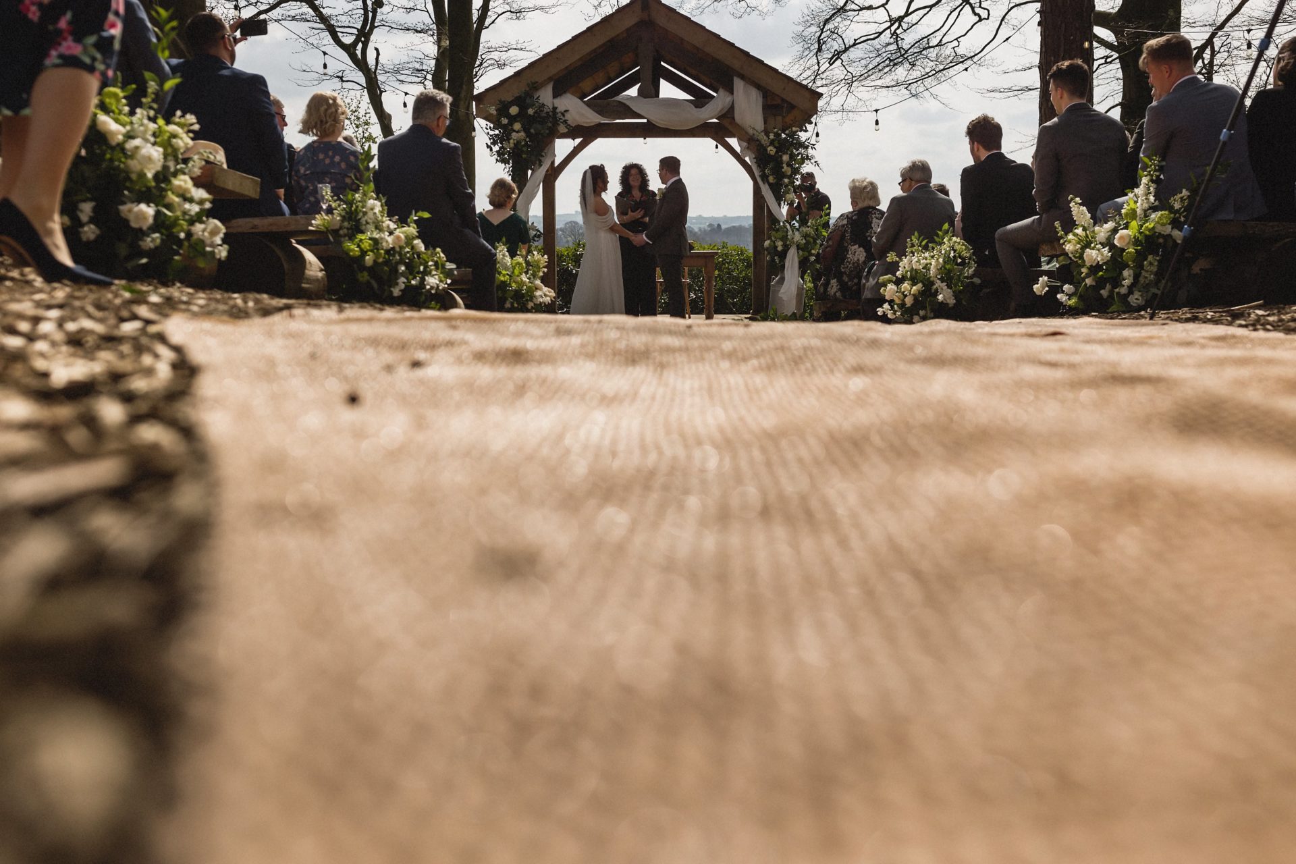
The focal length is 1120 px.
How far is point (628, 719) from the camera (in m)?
1.49
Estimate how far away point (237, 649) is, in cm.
151.3
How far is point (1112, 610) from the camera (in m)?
1.59
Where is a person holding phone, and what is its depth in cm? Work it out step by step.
Location: (233, 111)
Opposite edges: (200, 12), (267, 214)
Apparent size = sqrt((267 - 200)^2 + (214 - 12)^2) = 213 px
True size ≈ 92.1 cm
Depth = focal length * true size / apparent size = 1120 * 92.1 / 213 = 484.3 cm
